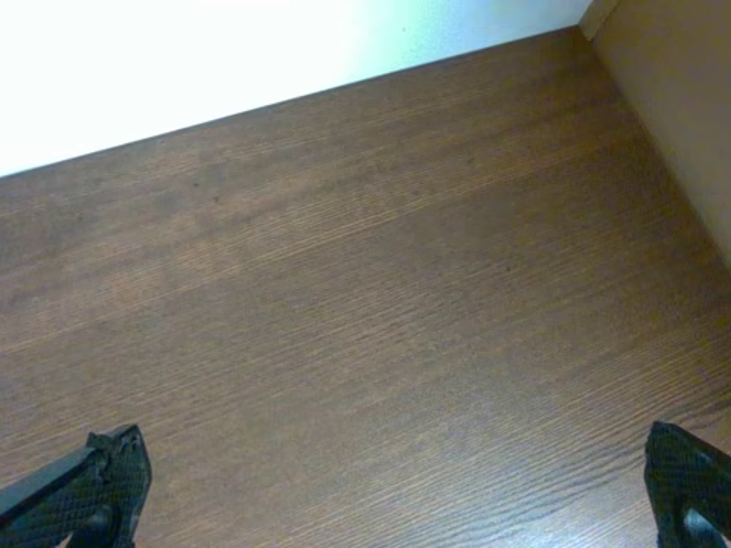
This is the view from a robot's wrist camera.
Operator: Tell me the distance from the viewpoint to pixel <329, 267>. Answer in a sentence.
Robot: It's 425 millimetres away.
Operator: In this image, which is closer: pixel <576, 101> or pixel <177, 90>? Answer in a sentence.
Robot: Pixel <177, 90> is in front.
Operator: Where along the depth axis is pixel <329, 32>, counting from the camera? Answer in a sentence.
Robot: I'd say 414 millimetres.
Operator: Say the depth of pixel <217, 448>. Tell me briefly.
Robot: Close to 373 millimetres.
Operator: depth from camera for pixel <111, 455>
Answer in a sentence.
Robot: The camera is 86 millimetres from pixel <111, 455>.
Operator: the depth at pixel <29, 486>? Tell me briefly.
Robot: 71 millimetres, roughly.
